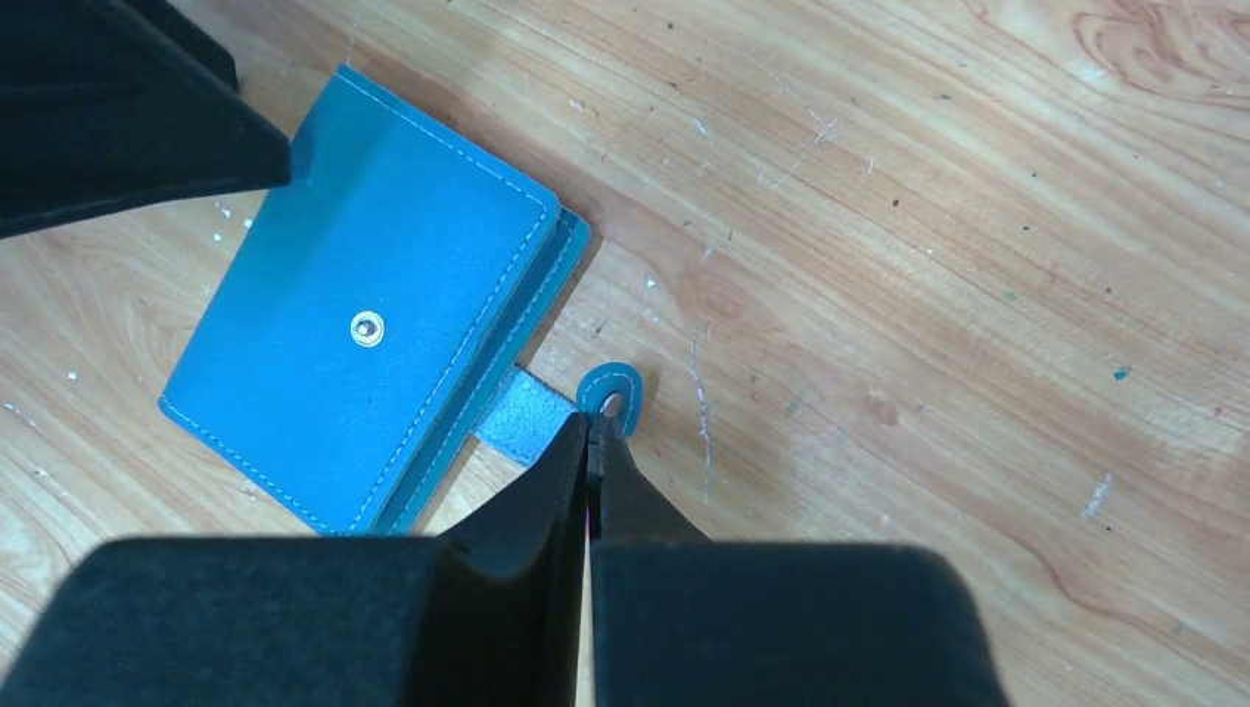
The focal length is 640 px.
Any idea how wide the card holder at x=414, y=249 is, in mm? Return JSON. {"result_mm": 75}
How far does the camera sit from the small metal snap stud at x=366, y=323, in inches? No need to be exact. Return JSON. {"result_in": 6}
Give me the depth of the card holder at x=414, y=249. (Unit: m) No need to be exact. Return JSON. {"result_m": 0.15}
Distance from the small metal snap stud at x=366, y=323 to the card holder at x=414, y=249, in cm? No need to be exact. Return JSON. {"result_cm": 2}
